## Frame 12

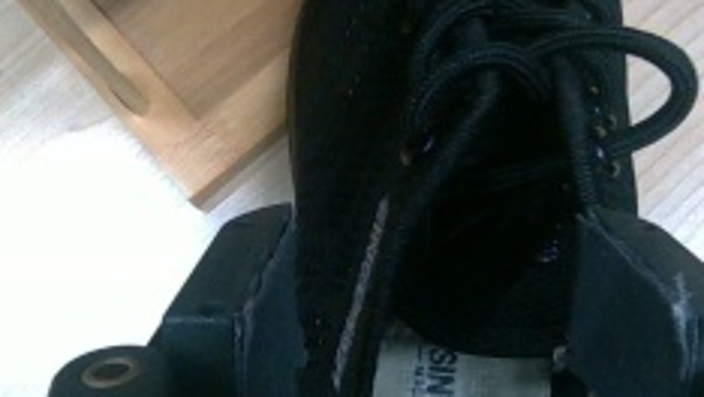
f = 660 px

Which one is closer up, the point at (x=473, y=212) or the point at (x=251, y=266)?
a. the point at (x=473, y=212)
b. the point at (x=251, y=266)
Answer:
b.
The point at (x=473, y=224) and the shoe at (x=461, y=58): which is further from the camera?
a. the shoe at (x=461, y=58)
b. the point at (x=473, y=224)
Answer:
b.
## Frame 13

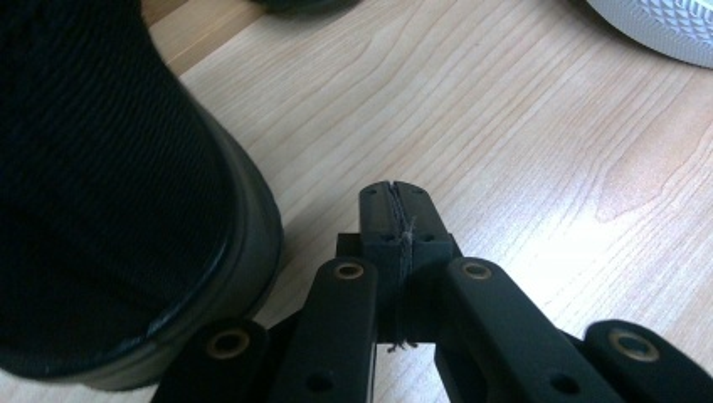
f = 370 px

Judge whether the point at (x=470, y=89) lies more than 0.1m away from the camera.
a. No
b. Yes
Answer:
b.
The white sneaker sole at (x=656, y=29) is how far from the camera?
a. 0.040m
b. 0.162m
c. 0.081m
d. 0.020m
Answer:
b.
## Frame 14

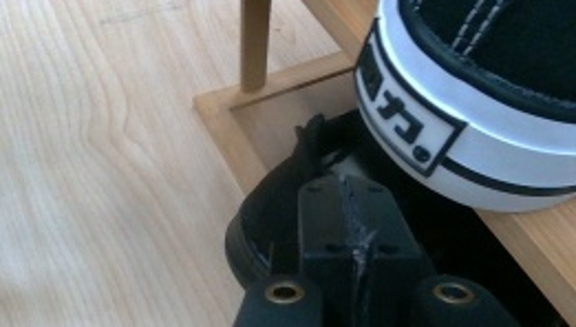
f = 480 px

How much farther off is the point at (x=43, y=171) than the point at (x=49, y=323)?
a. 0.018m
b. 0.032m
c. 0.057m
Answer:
c.
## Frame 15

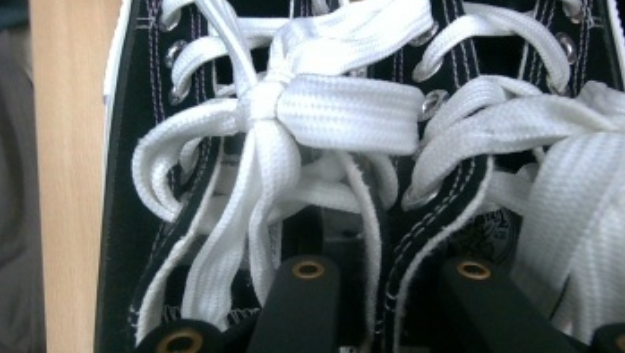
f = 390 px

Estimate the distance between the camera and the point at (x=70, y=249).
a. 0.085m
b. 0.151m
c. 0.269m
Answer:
c.
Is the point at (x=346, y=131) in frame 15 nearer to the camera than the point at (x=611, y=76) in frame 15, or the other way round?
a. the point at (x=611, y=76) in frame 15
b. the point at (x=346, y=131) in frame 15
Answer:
b.
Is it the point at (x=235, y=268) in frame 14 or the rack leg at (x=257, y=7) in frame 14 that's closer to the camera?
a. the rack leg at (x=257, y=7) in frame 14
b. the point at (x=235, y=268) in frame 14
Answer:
b.
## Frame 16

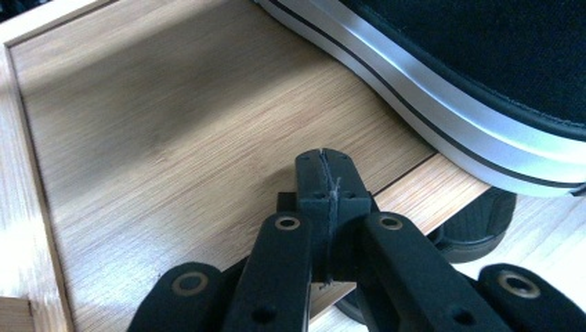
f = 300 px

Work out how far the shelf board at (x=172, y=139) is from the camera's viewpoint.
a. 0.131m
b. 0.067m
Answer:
a.
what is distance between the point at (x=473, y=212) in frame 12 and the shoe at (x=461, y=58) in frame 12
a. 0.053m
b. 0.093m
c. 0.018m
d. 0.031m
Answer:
a.
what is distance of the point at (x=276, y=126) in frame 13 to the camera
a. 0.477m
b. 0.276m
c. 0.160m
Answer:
c.
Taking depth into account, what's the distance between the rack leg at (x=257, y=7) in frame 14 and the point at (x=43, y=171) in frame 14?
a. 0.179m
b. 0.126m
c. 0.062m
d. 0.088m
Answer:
a.
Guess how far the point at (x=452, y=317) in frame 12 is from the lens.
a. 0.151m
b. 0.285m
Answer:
a.
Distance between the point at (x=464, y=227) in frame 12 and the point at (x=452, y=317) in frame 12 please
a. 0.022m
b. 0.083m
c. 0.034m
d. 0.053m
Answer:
a.
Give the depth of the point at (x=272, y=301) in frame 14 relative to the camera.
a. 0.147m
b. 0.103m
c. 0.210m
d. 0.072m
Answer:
d.
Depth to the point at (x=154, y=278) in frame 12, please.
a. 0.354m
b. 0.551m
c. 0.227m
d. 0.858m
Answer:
c.
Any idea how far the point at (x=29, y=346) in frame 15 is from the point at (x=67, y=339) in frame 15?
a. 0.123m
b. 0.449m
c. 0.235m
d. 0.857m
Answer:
a.
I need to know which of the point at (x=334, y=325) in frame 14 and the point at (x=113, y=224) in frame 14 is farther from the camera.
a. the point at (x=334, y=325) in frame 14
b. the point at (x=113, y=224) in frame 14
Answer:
b.
